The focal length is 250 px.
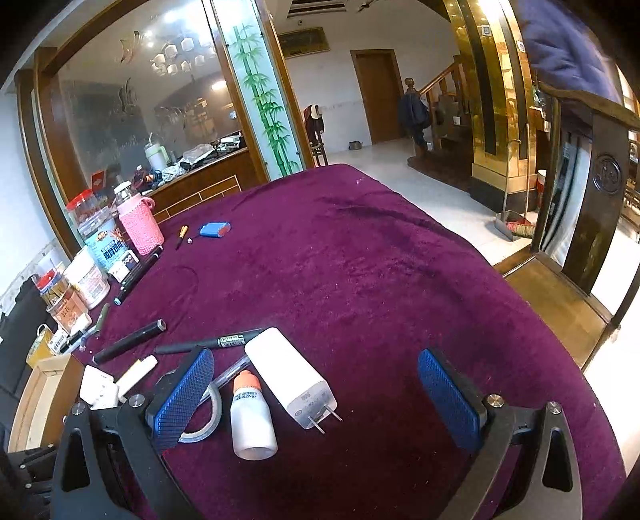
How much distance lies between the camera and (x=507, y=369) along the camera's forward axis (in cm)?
12.5

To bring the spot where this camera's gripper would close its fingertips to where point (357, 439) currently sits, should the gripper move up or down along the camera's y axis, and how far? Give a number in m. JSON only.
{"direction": "down", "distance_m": 0.064}

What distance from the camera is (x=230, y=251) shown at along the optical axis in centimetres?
37.7

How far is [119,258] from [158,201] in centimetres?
77.2

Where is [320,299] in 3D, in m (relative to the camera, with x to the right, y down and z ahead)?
(0.005, 0.022, 0.240)

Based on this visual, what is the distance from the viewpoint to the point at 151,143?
101.9cm

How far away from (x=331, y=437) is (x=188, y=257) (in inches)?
15.51

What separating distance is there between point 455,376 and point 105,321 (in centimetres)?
49.1

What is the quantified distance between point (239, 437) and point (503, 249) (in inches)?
67.28

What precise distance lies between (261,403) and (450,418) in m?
0.114

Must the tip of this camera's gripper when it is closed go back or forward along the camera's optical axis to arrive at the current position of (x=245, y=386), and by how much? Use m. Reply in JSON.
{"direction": "forward", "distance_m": 0.026}

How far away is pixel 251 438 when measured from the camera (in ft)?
0.386

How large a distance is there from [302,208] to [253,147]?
0.854m

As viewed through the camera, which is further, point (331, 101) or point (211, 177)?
point (331, 101)

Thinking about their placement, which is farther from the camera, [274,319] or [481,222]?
[481,222]

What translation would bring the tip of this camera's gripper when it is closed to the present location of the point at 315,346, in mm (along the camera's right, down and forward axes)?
(-1, 21, 67)

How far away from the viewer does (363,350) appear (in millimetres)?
181

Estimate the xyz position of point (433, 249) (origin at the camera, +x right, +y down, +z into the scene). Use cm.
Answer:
(12.5, -2.9, 24.1)

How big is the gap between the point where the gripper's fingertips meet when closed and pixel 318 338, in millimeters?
75

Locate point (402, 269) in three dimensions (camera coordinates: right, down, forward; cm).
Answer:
(8.8, -0.8, 24.1)

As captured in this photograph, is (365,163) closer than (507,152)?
No

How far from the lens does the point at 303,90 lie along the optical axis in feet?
10.771

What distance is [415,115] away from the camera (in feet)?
7.288

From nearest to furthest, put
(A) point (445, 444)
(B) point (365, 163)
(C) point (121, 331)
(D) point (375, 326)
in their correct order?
(A) point (445, 444)
(D) point (375, 326)
(C) point (121, 331)
(B) point (365, 163)

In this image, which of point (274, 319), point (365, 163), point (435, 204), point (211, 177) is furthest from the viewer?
point (365, 163)

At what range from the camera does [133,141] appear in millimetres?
971

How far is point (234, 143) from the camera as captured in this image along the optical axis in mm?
1043
